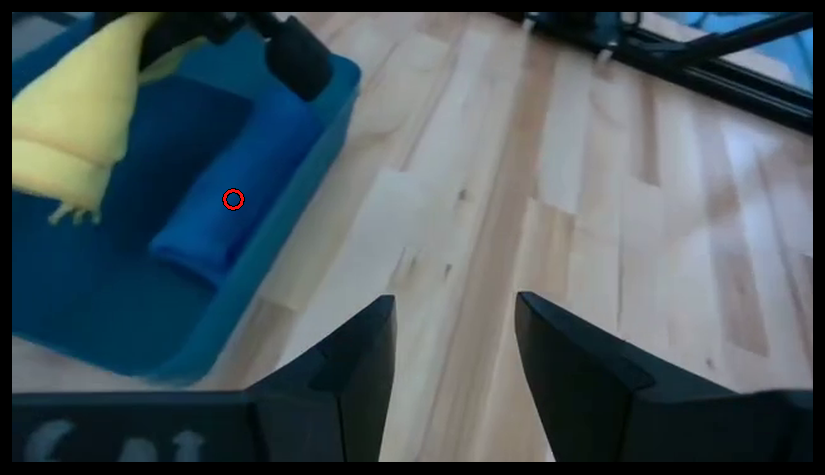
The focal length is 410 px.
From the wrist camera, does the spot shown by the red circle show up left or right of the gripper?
left

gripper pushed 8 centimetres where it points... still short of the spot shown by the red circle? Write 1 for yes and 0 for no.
1

